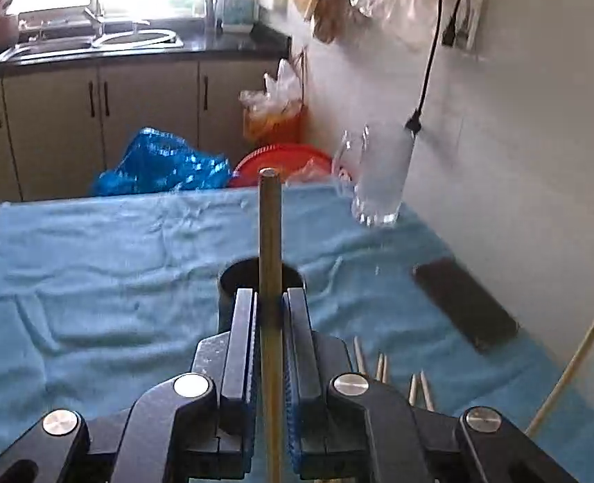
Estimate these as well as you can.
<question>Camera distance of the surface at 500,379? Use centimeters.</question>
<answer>The depth of the surface at 500,379 is 43.9 centimeters.</answer>
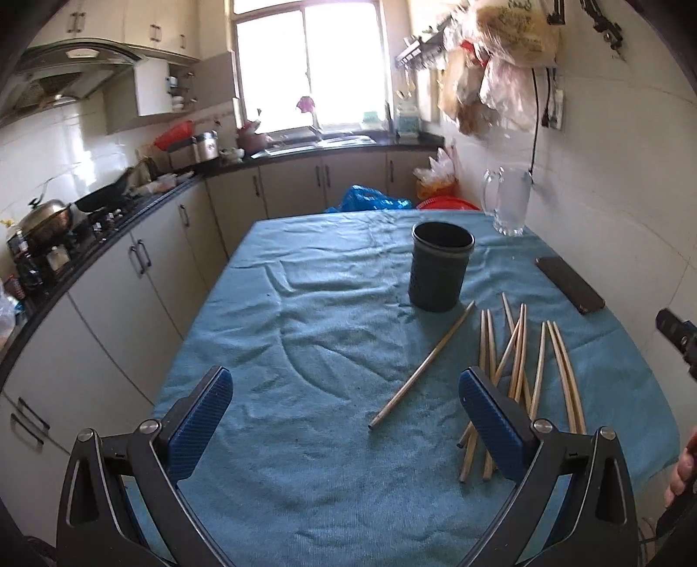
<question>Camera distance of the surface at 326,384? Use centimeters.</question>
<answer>The depth of the surface at 326,384 is 27.2 centimeters.</answer>
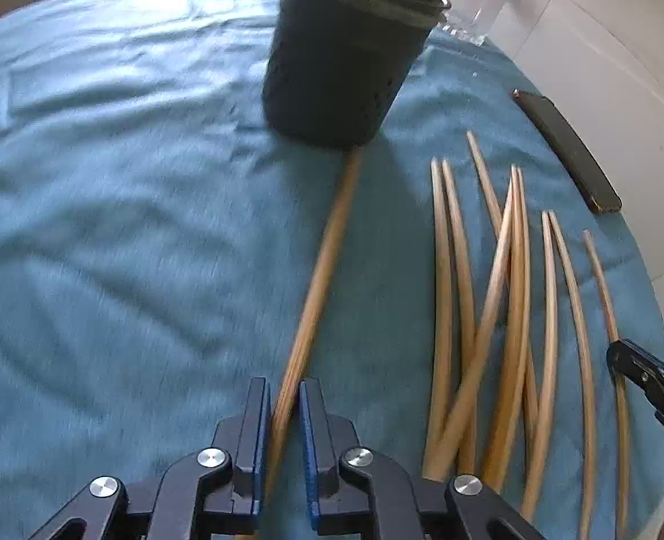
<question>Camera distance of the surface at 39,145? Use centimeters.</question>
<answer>The depth of the surface at 39,145 is 14.3 centimeters.</answer>
